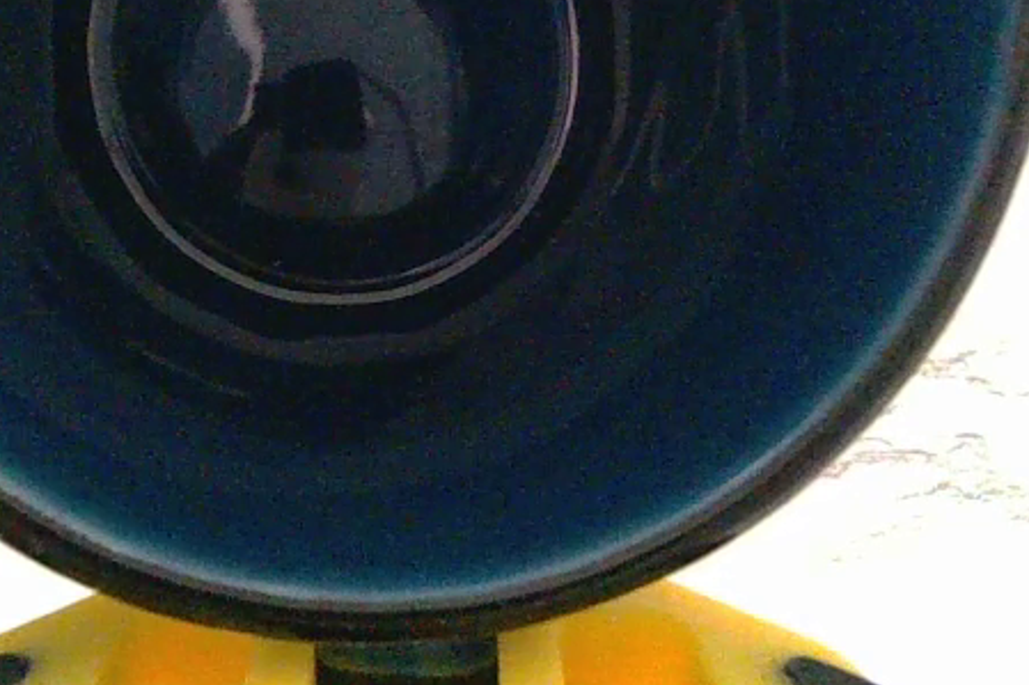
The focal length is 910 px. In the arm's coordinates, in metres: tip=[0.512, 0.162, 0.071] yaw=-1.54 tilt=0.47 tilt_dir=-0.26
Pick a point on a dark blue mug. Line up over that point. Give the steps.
Dark blue mug: pixel (367, 140)
Spot straight below the gripper: (410, 566)
Error right in the image ≈ -0.001 m
Error up in the image ≈ 0.048 m
Image right, in the arm's axes = (cos(yaw), sin(yaw)) = (cos(-1.54), sin(-1.54)) = (0.031, -1.000)
Image up, in the arm's axes = (-sin(yaw), cos(yaw)) = (1.000, 0.031)
Move = error right × image right + error up × image up = -0.001 × (0.031, -1.000) + 0.048 × (1.000, 0.031) = (0.048, 0.002) m
Target = tip + move = (0.512, 0.162) + (0.048, 0.002) = (0.560, 0.164) m
Distance to move = √(0.048² + 0.002²) = 0.048 m
Lined up before the move (within 0.02 m)? 0.048 ≥ 0.02, so no
